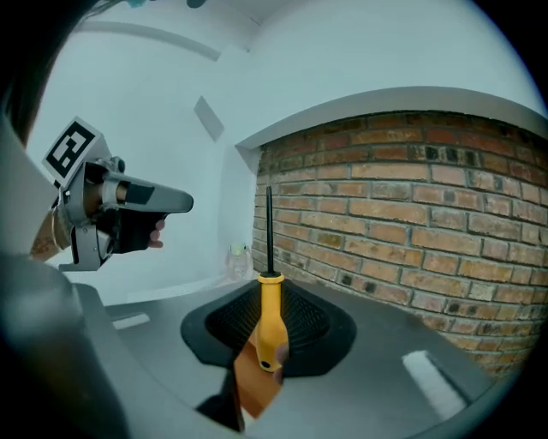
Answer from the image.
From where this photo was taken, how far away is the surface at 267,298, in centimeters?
The surface at 267,298 sits about 9.8 centimeters away.
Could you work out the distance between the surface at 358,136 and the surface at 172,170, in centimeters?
Best guess: 80.9 centimeters.
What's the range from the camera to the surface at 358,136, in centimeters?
The camera is 33.8 centimeters from the surface at 358,136.
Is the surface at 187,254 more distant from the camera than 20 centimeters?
Yes
